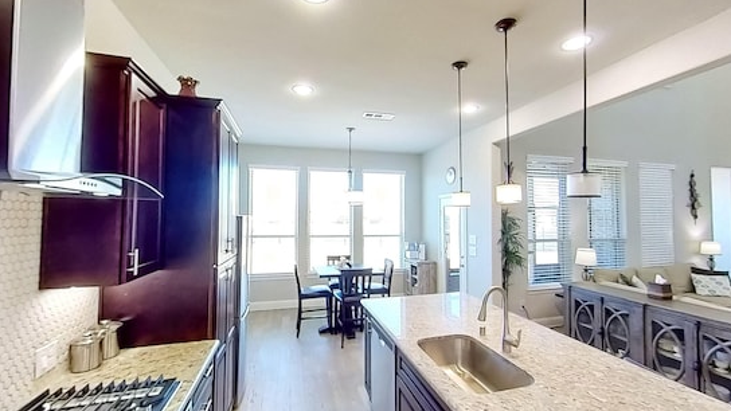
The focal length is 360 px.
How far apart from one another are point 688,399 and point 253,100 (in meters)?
4.30

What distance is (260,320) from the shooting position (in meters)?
5.93

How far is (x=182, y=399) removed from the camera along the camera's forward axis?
1.51 m

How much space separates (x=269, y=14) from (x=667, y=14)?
2.63m

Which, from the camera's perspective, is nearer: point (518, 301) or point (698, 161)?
point (518, 301)

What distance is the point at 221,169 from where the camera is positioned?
237 centimetres

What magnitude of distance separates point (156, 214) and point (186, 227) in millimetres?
190

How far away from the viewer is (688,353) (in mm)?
2972

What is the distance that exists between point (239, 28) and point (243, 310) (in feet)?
7.76

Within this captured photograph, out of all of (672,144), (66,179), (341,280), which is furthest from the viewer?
(672,144)

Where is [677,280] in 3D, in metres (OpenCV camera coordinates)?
(4.92, 1.17, 5.34)

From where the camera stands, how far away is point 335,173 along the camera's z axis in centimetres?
708

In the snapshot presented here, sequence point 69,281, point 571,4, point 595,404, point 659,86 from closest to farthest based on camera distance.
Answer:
1. point 595,404
2. point 69,281
3. point 571,4
4. point 659,86

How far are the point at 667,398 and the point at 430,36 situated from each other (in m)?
2.49

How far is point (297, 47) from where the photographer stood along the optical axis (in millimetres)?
2826

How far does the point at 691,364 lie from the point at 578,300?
53.8 inches

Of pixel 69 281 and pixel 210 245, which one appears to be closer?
pixel 69 281

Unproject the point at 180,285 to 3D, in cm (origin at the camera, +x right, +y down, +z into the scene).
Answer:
(-110, 48, 220)

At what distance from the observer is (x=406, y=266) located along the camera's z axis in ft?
24.0

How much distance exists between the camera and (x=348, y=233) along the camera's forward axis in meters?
7.07

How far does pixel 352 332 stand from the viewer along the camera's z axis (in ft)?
16.8

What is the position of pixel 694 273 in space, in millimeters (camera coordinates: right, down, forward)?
(5219, 1078, 5372)
